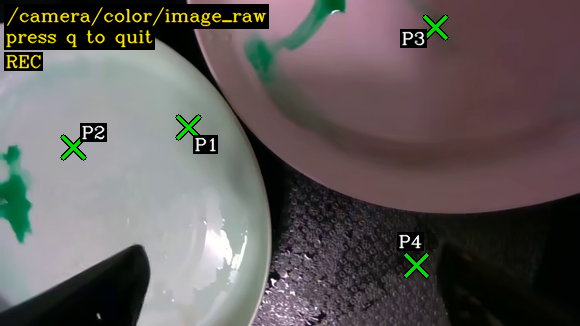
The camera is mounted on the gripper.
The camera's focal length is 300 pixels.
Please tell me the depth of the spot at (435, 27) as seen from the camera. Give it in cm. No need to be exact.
12 cm
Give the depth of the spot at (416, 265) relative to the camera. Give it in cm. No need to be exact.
15 cm
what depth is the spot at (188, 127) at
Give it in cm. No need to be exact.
15 cm
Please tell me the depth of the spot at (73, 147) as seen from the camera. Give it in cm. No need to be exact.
16 cm
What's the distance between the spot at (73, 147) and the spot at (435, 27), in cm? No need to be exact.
19 cm
